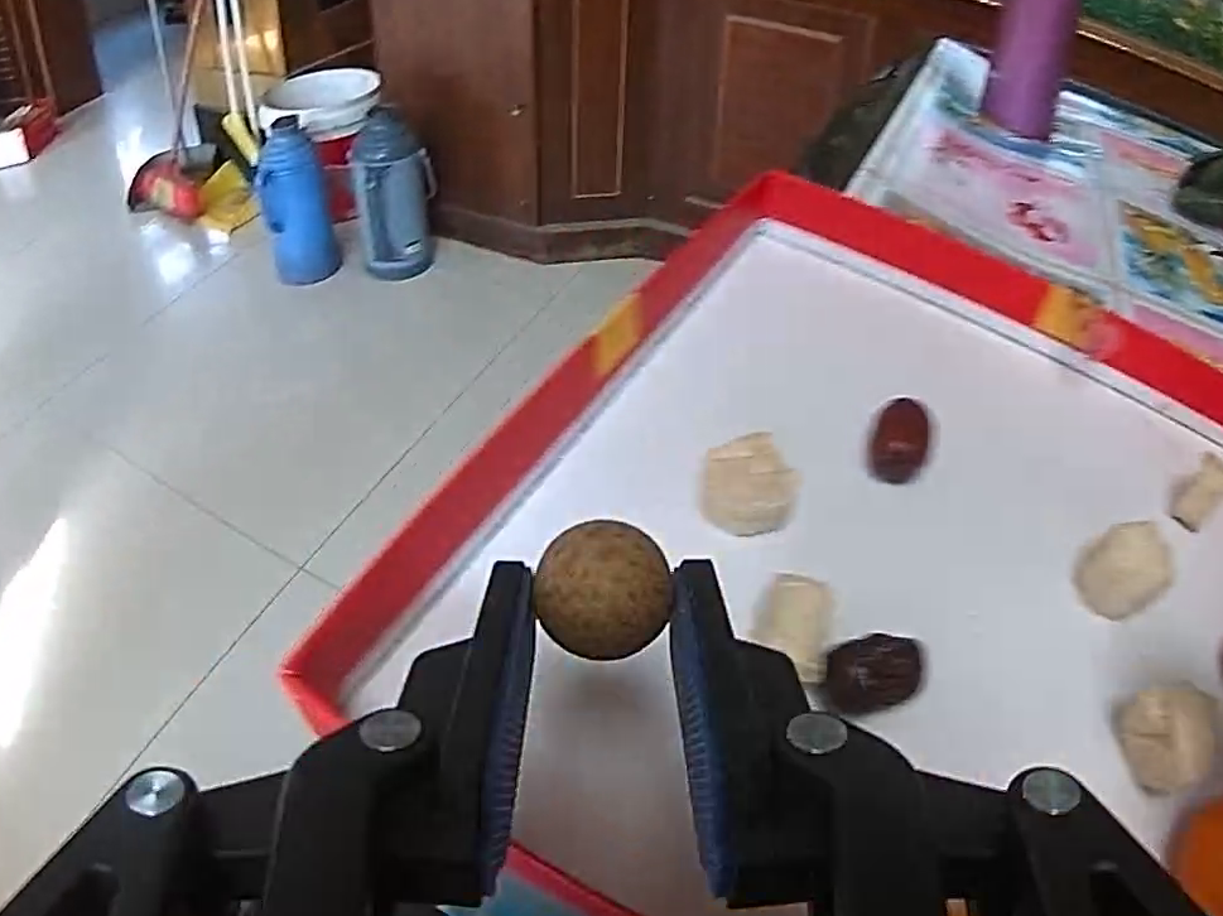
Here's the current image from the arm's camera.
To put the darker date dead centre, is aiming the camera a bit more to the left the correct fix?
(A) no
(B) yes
(A)
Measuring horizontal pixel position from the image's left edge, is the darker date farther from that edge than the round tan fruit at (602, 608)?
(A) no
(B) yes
(B)
